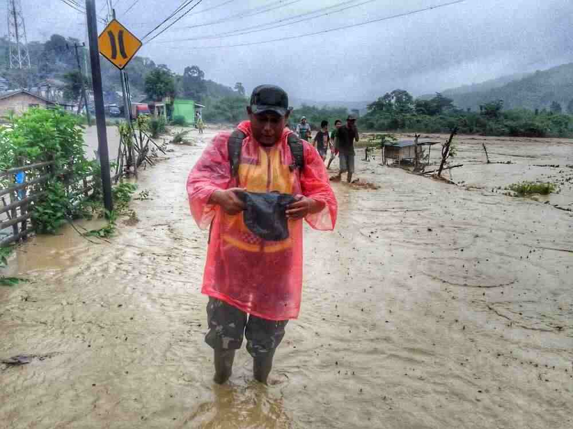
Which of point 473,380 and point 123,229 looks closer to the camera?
point 473,380

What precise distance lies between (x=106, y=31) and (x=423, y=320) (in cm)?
698

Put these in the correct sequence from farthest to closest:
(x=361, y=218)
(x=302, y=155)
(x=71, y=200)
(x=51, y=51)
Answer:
1. (x=51, y=51)
2. (x=361, y=218)
3. (x=71, y=200)
4. (x=302, y=155)

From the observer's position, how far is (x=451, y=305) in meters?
4.32

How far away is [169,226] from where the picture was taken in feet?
21.9

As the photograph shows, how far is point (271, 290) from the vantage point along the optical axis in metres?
2.35

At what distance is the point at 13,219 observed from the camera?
16.1ft

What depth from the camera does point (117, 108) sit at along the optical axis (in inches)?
2092

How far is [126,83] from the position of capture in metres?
14.0

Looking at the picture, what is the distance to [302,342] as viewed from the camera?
11.5ft

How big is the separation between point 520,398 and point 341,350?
4.01 feet

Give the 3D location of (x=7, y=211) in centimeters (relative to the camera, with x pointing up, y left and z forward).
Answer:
(3, 301, 484)

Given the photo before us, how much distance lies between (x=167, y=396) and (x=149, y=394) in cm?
10

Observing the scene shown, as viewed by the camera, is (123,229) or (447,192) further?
(447,192)

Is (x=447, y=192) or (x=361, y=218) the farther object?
(x=447, y=192)

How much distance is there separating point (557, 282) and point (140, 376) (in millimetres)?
4524

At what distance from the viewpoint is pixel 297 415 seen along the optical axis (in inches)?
105

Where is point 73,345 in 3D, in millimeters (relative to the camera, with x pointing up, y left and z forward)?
(-940, 1525, 3199)

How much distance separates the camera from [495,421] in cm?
267

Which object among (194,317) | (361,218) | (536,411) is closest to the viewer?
(536,411)

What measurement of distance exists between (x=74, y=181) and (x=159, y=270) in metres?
2.19

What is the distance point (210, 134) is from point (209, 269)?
3351cm

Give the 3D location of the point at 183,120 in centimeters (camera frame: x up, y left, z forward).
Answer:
(1049, 1145, 4984)
